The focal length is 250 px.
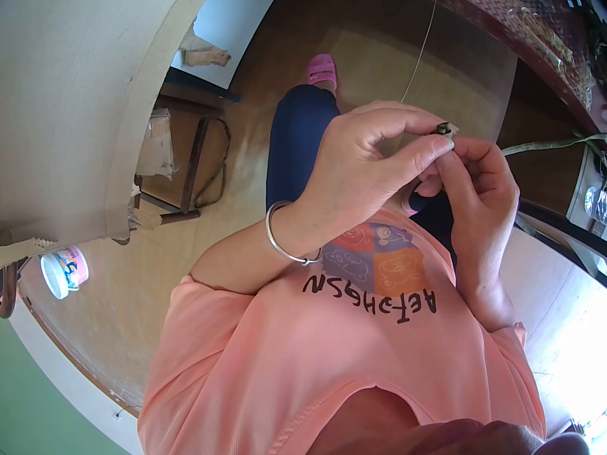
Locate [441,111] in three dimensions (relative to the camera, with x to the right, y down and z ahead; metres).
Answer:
(0.460, -0.386, 0.669)

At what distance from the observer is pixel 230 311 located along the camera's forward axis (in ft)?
0.776

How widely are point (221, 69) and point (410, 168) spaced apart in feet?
2.044

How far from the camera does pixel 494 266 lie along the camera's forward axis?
0.151m

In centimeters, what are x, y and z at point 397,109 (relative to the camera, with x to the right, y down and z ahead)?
(6.0, -7.5, 13.8)

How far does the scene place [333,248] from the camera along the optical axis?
294 millimetres

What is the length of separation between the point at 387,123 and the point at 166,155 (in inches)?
16.32

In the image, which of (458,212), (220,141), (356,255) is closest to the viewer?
(458,212)

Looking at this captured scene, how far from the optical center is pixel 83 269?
1190 mm

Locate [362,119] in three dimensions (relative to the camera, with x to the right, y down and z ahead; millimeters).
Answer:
(37, -67, 142)

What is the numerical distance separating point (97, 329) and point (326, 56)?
8.305ft

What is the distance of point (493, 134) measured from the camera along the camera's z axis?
0.628 meters

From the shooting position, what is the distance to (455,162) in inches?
5.64

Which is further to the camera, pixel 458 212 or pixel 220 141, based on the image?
pixel 220 141

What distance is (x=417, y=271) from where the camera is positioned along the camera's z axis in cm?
25.4

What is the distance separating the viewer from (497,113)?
0.620 meters

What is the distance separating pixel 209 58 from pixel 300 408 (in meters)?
0.585

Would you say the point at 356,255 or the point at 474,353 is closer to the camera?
the point at 474,353

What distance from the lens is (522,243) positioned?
782mm

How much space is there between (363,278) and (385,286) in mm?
27

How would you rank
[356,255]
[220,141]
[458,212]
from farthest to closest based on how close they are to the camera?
[220,141]
[356,255]
[458,212]

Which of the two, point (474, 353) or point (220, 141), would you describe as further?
point (220, 141)

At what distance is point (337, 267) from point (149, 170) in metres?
0.400
